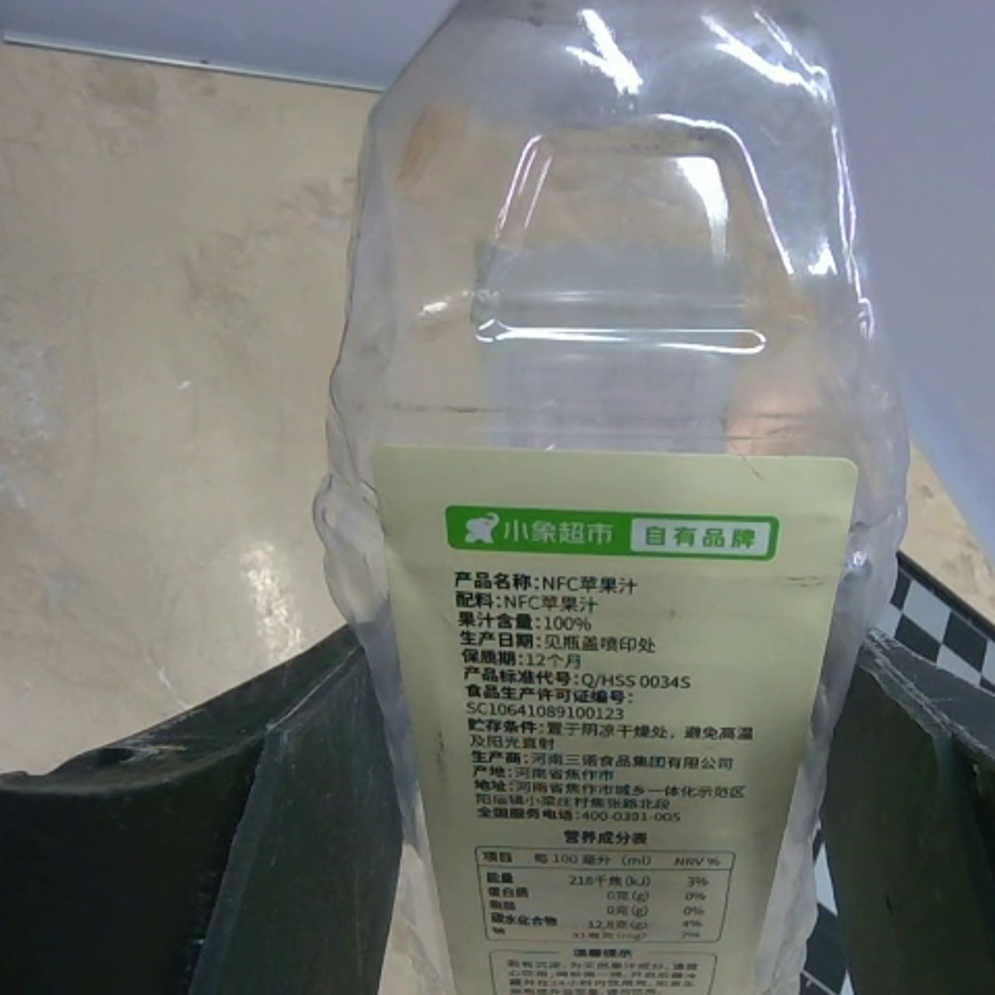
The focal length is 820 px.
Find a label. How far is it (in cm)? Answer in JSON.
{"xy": [612, 616], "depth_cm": 9.5}
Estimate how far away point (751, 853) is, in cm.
11.4
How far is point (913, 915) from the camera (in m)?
0.087
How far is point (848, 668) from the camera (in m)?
0.110
